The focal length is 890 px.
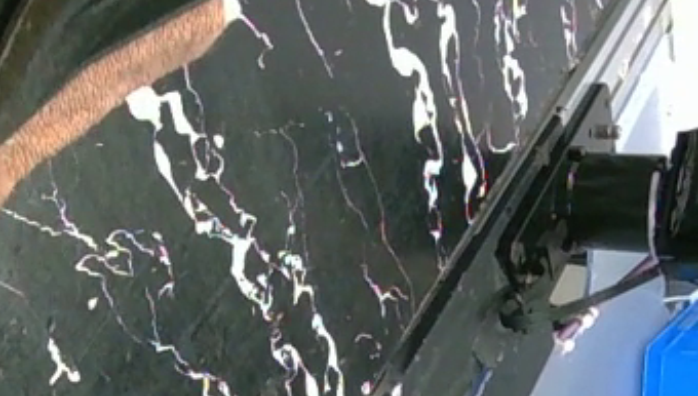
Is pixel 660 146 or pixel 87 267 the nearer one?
pixel 87 267

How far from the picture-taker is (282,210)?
1.070 ft

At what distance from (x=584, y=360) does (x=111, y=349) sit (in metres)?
0.480

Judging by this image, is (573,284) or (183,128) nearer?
(183,128)

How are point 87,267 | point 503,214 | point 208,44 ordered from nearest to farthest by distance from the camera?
1. point 87,267
2. point 208,44
3. point 503,214

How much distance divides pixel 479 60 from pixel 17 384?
0.310 metres

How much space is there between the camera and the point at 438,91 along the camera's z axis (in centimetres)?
43.0

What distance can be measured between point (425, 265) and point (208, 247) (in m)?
0.160

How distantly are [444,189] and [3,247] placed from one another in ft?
0.838

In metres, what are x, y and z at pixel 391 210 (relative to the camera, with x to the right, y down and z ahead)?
(0.019, 0.006, 0.395)

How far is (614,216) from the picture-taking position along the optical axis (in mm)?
539

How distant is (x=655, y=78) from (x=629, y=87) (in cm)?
8.0

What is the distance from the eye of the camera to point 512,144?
51.3cm

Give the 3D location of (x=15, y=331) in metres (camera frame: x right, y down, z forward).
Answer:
(-0.087, 0.035, 0.228)

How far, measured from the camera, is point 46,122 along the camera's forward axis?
21.6 cm

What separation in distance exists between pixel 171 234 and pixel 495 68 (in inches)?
10.33

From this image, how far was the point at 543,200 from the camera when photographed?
533 millimetres

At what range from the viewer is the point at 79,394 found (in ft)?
0.809

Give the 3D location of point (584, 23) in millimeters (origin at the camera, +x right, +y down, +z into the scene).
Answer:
(159, -116, 613)

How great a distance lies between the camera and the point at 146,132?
267 mm

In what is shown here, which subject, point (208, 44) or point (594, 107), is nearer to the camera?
point (208, 44)

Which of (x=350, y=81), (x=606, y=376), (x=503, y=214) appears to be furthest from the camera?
(x=606, y=376)

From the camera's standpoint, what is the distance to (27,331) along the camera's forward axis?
0.757ft
